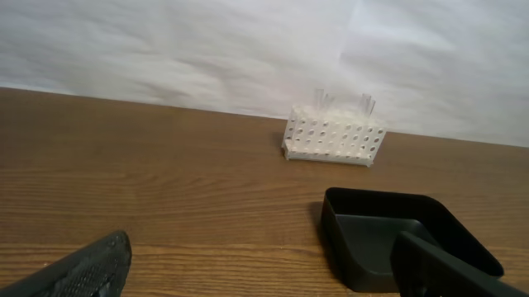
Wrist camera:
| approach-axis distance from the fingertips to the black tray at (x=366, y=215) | 259 millimetres. |
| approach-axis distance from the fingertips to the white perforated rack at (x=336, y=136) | 388 millimetres. |
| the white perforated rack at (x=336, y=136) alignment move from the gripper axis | Right by 119 millimetres; down by 125 millimetres. |
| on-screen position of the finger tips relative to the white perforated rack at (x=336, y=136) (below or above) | Below. |
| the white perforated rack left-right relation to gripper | Right. |
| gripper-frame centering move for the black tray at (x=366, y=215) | Right by 148 millimetres; down by 199 millimetres. |
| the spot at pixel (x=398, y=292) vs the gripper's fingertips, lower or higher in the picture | Lower. |
